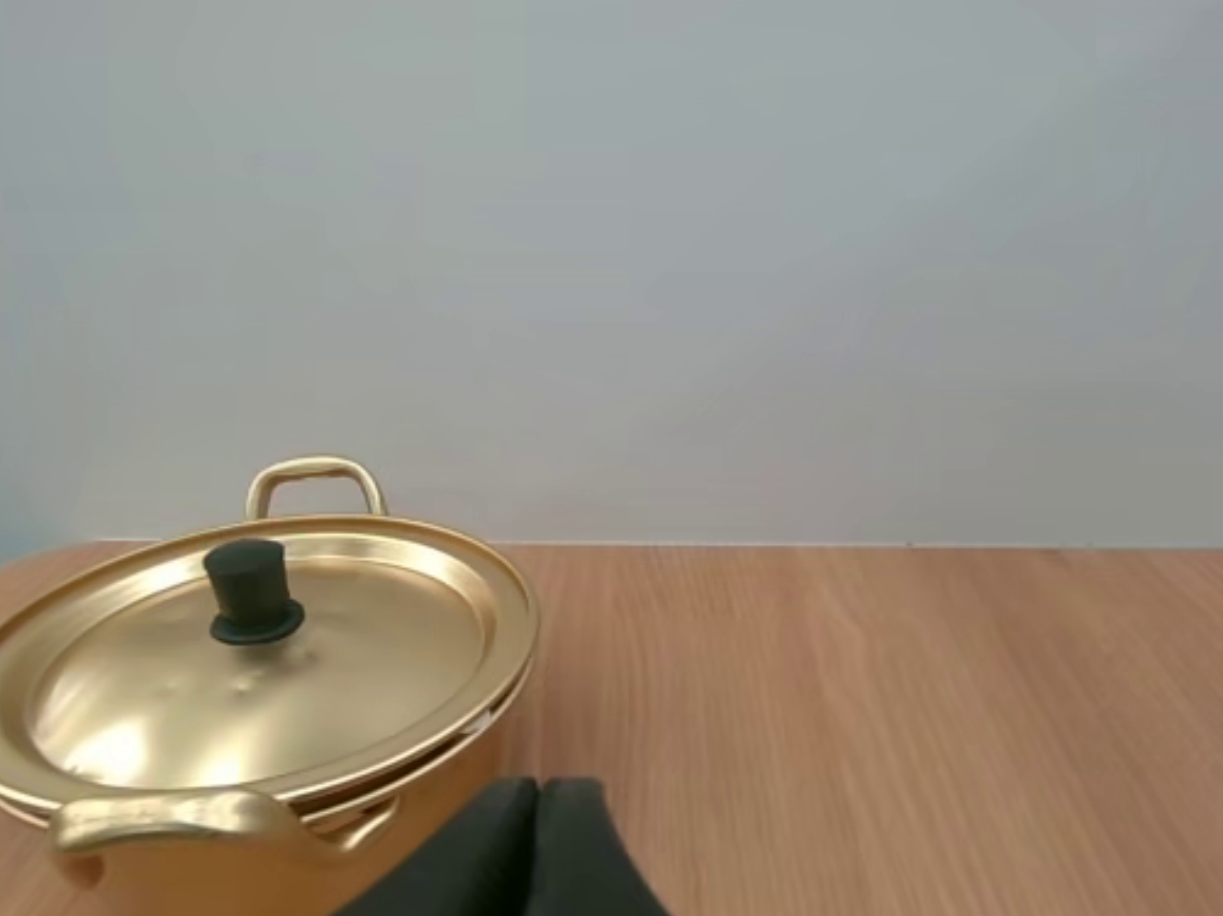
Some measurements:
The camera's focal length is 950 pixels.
Sliding the small black knob over to the round shiny gold metal pot @ [230, 846] would move it in the image in this vertical direction: down.
The way the round shiny gold metal pot @ [230, 846] must go, vertically in the frame, to land at the lid is up.
